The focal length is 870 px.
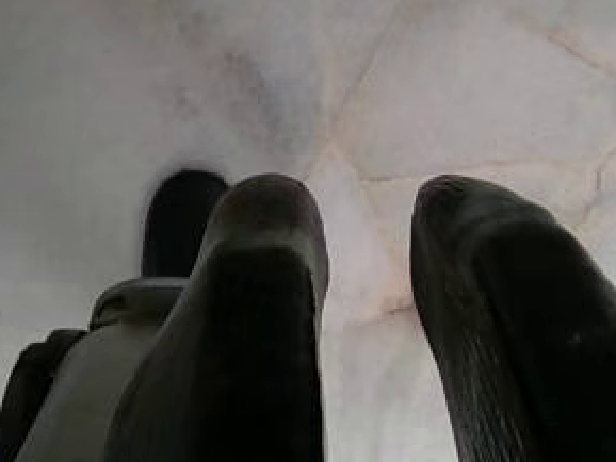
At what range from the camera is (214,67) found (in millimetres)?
626

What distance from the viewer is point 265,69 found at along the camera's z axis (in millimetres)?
629

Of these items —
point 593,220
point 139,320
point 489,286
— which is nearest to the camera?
point 489,286

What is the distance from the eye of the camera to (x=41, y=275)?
2.087ft

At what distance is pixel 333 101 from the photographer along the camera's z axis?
25.05 inches

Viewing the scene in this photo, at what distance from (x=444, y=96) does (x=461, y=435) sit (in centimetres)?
57.7

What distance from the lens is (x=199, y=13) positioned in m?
0.620

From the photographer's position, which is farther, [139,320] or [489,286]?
[139,320]

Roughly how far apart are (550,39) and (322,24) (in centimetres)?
17.3

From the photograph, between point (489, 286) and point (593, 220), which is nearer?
point (489, 286)

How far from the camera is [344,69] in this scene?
24.95 inches

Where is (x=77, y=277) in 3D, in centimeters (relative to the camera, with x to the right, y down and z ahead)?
(-17.0, 3.4, 63.8)

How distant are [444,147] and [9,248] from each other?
33.1 cm

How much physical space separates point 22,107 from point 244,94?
0.533ft

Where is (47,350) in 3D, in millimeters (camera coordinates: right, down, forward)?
(-96, 44, 322)

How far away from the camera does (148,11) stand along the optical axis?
24.30 inches

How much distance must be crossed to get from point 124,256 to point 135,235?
0.69 inches

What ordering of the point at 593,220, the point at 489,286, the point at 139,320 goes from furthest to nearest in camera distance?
the point at 593,220, the point at 139,320, the point at 489,286

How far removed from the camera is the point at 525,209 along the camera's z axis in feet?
0.271

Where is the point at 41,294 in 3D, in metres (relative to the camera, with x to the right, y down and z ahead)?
(-0.196, 0.046, 0.638)

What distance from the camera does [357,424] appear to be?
67.2 cm

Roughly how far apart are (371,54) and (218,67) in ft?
0.374
